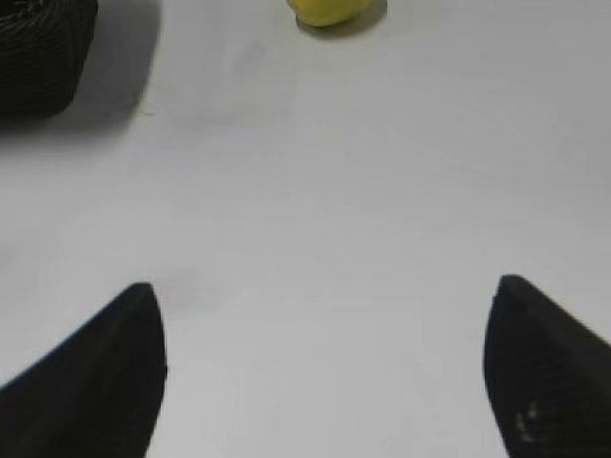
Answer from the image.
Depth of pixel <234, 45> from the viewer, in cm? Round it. It's about 51 centimeters away.
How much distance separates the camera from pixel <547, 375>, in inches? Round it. That's 4 inches.
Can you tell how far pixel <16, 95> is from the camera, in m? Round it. 0.45 meters.
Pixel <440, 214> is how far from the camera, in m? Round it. Maybe 0.40 meters.
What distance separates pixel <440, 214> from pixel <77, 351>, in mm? Around 326 millimeters, point to point.
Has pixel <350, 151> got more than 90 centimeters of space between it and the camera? No.
